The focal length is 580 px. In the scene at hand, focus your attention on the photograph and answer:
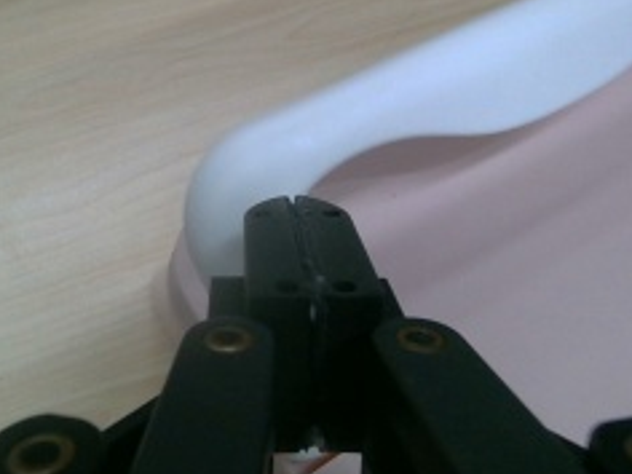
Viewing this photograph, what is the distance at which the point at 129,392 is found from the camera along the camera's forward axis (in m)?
0.302

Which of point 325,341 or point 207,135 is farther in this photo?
point 207,135

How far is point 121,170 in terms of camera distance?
311 mm

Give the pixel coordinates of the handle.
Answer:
(502, 68)

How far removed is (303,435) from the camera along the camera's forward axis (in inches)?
3.34

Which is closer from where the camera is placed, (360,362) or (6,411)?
(360,362)

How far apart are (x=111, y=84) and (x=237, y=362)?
0.285 meters

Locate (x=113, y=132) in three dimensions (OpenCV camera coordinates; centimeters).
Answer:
(-11.3, -5.8, 31.1)

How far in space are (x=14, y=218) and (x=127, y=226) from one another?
5.9 cm

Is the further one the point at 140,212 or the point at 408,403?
the point at 140,212

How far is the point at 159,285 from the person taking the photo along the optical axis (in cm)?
31.3

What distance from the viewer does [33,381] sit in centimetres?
28.4

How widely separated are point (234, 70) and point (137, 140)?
0.238 feet

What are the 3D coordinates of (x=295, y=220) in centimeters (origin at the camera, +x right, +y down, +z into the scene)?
(-0.4, -0.3, 11.1)

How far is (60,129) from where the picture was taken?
300 mm

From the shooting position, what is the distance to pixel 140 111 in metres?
0.318

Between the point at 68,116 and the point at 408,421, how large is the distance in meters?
0.291

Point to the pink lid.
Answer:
(609,290)

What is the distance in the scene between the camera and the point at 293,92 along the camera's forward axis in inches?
13.90
